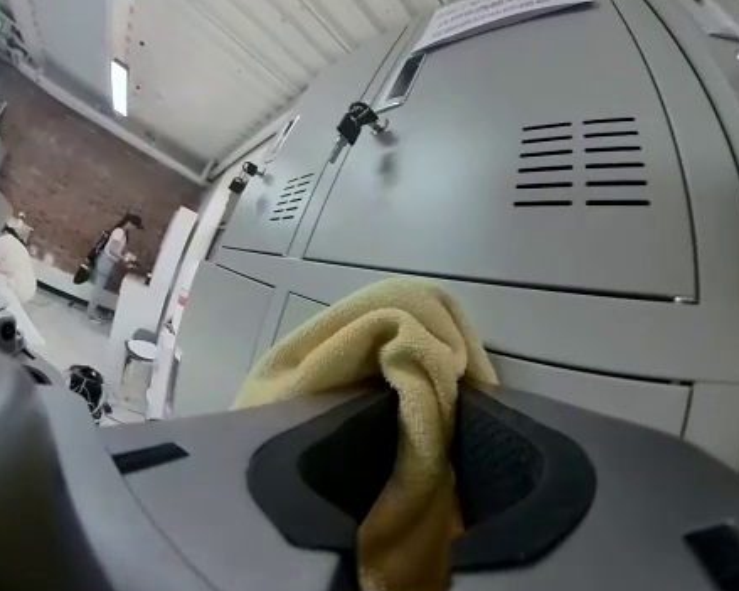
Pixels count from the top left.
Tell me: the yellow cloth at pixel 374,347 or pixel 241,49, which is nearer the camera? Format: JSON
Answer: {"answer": "yellow cloth at pixel 374,347"}
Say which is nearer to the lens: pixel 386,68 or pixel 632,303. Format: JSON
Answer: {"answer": "pixel 632,303"}
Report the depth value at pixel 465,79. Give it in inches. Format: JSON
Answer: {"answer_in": 6.2}
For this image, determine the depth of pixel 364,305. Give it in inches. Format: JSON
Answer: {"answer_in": 4.3}
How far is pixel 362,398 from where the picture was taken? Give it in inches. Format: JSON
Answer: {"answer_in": 3.6}
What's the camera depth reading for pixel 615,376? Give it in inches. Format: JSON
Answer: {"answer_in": 2.7}
